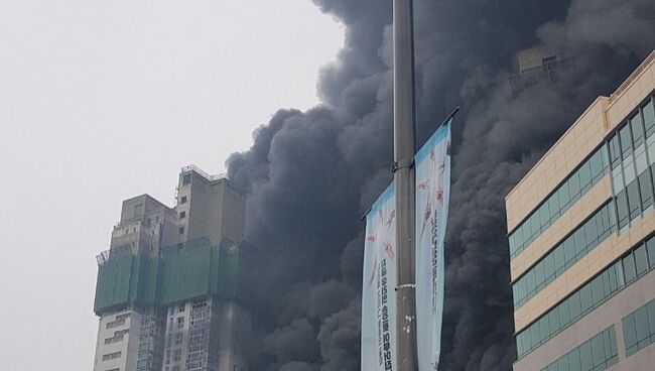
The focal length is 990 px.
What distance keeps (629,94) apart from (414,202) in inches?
938

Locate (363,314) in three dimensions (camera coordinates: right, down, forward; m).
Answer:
(0.65, 2.33, 17.98)

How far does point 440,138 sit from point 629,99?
21.7m

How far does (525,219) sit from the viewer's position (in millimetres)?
42344

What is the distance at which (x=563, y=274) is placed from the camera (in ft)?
126

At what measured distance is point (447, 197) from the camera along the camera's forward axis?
15328 mm

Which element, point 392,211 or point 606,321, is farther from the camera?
point 606,321

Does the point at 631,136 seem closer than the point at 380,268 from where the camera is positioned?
No

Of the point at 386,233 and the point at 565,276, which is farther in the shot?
the point at 565,276

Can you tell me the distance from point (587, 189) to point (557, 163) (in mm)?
2891

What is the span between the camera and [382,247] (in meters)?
17.0

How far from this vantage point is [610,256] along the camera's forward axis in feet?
116

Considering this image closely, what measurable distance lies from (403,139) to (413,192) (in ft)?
2.47

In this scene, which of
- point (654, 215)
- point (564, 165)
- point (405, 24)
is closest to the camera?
point (405, 24)

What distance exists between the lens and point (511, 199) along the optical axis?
1741 inches

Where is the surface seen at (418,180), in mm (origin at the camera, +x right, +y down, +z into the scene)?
(1437, -71, 15641)

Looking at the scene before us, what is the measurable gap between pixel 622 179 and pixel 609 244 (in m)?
2.36

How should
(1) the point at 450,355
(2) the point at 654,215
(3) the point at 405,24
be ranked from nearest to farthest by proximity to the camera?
(3) the point at 405,24 → (2) the point at 654,215 → (1) the point at 450,355

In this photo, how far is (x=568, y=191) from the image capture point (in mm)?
38969

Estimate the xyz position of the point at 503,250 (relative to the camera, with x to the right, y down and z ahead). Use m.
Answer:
(13.49, 4.99, 76.12)

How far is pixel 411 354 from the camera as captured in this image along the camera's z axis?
522 inches

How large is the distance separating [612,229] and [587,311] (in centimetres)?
318

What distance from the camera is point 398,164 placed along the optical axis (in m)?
14.0
